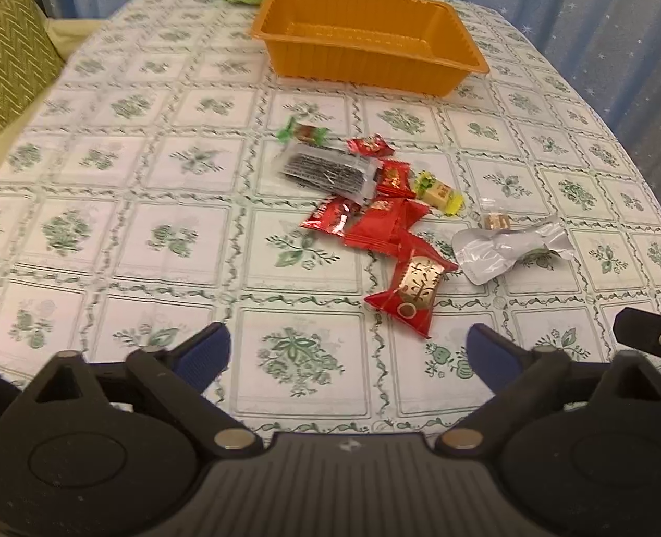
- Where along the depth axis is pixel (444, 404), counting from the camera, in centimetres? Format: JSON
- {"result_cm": 23.8}
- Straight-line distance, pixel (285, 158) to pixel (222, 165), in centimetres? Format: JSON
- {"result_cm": 6.0}
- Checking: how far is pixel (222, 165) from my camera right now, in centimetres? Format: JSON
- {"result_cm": 33.1}
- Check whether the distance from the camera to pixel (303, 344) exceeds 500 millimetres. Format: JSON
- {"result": false}
